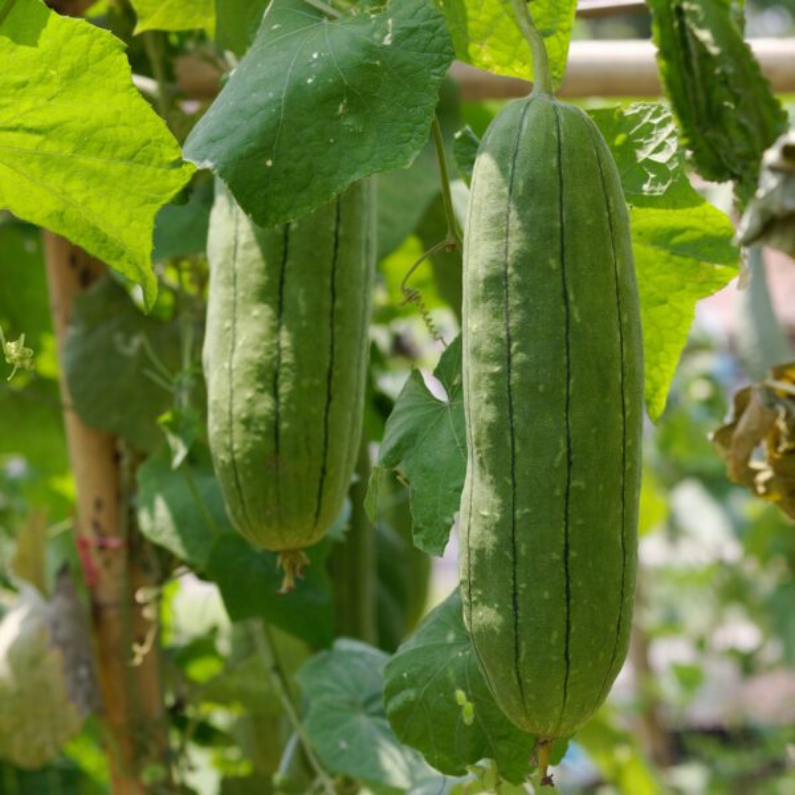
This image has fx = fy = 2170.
Prompt: Which object has the greater depth, the green luffa fruit seen at (551, 419) or the large lobed leaf seen at (665, 236)?
a: the large lobed leaf
b: the green luffa fruit
Response: a

Prompt: What's the physical length of the green luffa fruit seen at (551, 419)?
a: 5.4 in
b: 11.2 in
Response: b

Prompt: width of the green luffa fruit seen at (551, 419)?
a: 0.6 in
b: 3.1 in
c: 1.8 in
d: 1.1 in
Response: b

